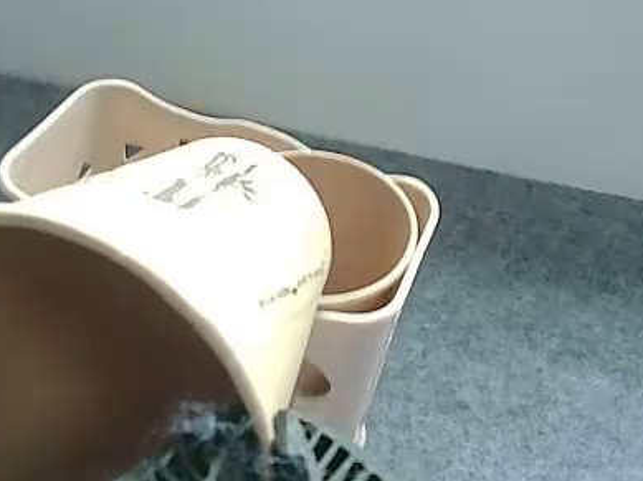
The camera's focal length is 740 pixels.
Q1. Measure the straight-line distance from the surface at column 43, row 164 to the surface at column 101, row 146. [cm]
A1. Approx. 3.4 cm

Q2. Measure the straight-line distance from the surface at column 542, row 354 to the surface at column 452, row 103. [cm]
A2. Approx. 18.8 cm

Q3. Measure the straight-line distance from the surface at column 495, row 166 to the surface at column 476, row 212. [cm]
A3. Approx. 5.2 cm

